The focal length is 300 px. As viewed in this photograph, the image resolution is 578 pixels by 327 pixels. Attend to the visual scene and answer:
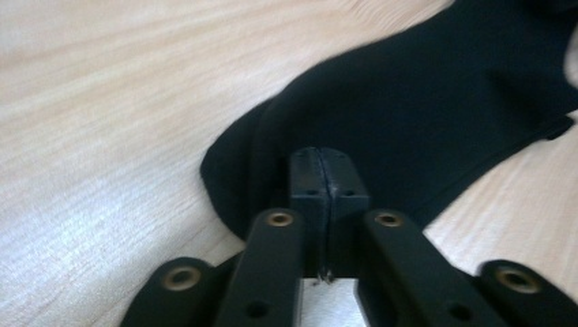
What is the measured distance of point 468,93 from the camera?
0.519ft

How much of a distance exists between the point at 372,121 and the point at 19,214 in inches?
5.27

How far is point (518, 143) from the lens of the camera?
0.150 metres

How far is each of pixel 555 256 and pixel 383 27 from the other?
144 millimetres

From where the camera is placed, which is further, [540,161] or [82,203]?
[540,161]

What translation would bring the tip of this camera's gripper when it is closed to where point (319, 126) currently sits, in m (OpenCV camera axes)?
(0.003, -0.023, 0.007)

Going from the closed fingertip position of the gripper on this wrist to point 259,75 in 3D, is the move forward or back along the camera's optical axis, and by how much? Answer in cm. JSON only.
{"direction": "forward", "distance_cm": 2.7}

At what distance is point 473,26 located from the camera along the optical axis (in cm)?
18.3

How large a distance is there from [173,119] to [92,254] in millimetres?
57

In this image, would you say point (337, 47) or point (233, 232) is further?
point (337, 47)

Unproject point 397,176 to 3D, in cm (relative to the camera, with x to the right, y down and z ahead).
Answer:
(4.2, 0.5, 11.5)

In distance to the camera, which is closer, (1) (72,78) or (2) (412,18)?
(1) (72,78)

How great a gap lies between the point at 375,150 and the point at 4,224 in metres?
0.131

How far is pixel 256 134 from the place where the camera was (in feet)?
0.343

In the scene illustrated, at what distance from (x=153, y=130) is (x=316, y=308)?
9.2 centimetres

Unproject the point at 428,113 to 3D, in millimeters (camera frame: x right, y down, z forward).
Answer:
(67, -24, 142)

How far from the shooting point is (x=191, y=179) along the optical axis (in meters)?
0.113

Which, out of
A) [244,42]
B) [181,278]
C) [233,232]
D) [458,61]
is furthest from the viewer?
[458,61]

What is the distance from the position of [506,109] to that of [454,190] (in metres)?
0.072

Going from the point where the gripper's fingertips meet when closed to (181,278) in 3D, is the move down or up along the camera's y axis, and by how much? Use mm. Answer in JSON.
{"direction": "down", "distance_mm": 16}

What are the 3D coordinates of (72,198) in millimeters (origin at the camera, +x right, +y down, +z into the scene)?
(-75, 12, 102)

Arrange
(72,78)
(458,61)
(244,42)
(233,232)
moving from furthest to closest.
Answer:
(458,61) → (244,42) → (72,78) → (233,232)

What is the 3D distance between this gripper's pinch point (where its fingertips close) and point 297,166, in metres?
0.022

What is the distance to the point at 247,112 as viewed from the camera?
12.8cm

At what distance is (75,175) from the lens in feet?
0.346

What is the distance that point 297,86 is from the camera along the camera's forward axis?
0.128 meters

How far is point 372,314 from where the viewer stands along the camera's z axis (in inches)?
2.78
